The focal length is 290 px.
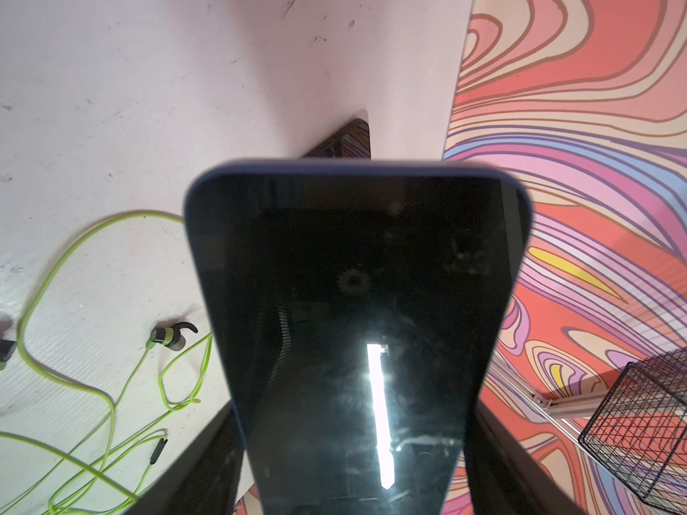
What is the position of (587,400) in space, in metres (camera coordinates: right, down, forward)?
(0.514, 0.282, 0.601)

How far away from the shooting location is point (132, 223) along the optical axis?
0.556 ft

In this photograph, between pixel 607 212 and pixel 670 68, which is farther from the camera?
pixel 607 212

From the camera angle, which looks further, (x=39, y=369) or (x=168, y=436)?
(x=168, y=436)

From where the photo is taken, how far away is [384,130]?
295 millimetres

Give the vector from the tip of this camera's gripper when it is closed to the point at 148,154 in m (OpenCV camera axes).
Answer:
(-0.106, -0.101, 0.059)

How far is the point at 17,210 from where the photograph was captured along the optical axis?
0.131 meters

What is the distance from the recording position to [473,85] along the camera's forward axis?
37.6 centimetres

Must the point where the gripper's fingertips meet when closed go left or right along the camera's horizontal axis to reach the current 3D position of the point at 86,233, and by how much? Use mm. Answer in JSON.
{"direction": "left", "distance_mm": 139}

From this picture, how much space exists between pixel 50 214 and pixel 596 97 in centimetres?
45.7

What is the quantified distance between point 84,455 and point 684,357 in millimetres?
721

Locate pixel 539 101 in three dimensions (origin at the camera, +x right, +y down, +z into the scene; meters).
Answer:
(0.233, -0.173, 0.335)

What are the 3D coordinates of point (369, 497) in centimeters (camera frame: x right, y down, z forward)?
(0.9, 7.9, 10.2)

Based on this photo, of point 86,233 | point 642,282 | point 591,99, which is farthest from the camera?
point 642,282

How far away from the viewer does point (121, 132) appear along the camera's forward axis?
141 millimetres

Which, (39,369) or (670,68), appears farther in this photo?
(670,68)

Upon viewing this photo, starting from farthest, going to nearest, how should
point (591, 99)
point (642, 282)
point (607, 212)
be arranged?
1. point (642, 282)
2. point (607, 212)
3. point (591, 99)

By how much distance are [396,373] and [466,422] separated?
0.087ft

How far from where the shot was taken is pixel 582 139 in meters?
0.330

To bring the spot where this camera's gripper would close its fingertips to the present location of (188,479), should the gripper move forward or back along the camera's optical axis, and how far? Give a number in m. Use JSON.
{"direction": "back", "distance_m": 0.027}

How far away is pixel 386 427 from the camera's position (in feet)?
0.291

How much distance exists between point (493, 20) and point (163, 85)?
349mm

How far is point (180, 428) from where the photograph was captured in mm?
337

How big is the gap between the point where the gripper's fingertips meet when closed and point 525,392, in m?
0.908

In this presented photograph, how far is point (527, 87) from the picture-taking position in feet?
1.098

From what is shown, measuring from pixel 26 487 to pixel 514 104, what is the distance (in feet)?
1.922

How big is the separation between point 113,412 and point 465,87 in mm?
510
